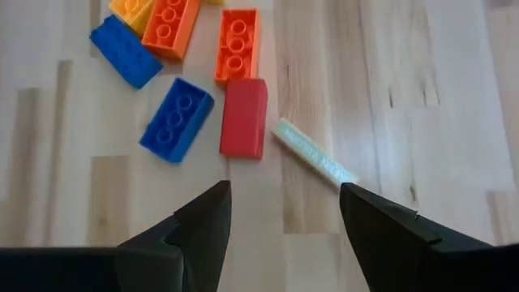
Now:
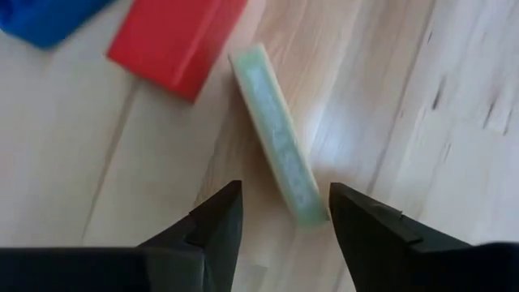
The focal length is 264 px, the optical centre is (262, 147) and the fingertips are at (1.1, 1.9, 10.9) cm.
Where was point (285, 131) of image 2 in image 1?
[315, 150]
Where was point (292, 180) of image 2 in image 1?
[332, 170]
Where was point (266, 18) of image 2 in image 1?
[280, 101]
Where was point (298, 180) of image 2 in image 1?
[335, 168]
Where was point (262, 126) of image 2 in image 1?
[303, 154]
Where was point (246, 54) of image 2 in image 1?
[278, 125]
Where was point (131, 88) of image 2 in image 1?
[226, 163]
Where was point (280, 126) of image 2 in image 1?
[312, 148]
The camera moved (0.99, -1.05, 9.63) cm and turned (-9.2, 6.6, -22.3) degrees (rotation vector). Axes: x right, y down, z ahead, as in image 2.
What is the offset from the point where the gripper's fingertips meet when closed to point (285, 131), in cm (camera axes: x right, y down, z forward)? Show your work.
Same point in image 1: (315, 150)
Lens distortion: small
Corrected for the turn = (315, 150) rotated by (9.2, -6.6, 22.3) degrees = (288, 123)
Disparity in y = 123 − 131 = -8 px, too small to triangulate
Estimated depth ≈ 10.1 cm
Right of the camera = (x − centre x) × depth / focal length = (285 − 262) × 10.1 / 264 = 0.9 cm
Down from the camera = (y − centre y) × depth / focal length = (131 − 147) × 10.1 / 264 = -0.6 cm
From the fingertips = (right, down, depth) − fingertips = (0.9, -0.6, 10.1) − (1.1, 1.9, 10.9) = (-0.2, -2.5, -0.8) cm
Between the fingers? no
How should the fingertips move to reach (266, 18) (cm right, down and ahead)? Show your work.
Same point in image 1: (280, 101)
Lens distortion: small
Corrected for the turn = (280, 101) rotated by (9.2, -6.6, 22.3) degrees = (275, 62)
Disparity in y = 62 − 18 = 44 px
Pixels from centre = 62 − 147 = -85 px
Depth = (focal length × move down − pixels from centre × move ahead) / disparity = (264 × (-1.05) − (-85) × 9.63) / 44 = (-277.2 − (-818.55)) / 44 = 541.35 / 44 = 12.3 cm
Right of the camera = (x − centre x) × depth / focal length = (266 − 262) × 12.3 / 264 = 0.2 cm
Down from the camera = (y − centre y) × depth / focal length = (18 − 147) × 12.3 / 264 = -6.0 cm
From the fingertips = (right, down, depth) − fingertips = (0.2, -6.0, 12.3) − (1.1, 1.9, 10.9) = (-0.9, -7.9, 1.4) cm
Between the fingers? no
